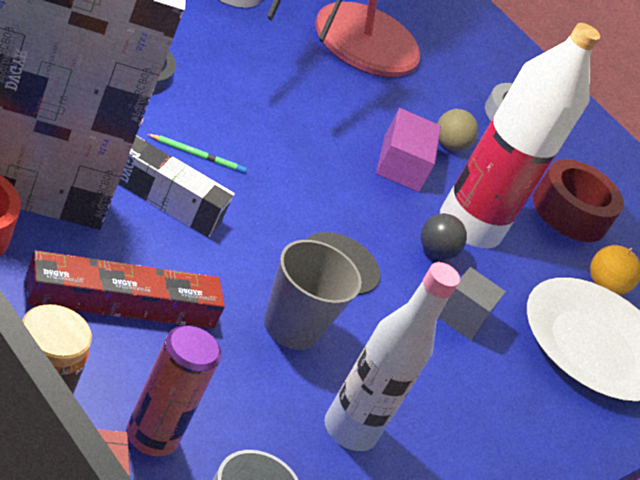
Please tell me the depth of the block at <409, 150> as seen from the camera.
=> approx. 177 centimeters
Give me the range from the camera to the cup at <316, 276>.
=> approx. 152 centimeters
What's the camera depth reading for the cube at <471, 303>?
=> approx. 160 centimeters
What distance is the point at <200, 202> from the camera at?
=> approx. 156 centimeters
How far back from the lens is the pen at <199, 153>?
=> approx. 168 centimeters
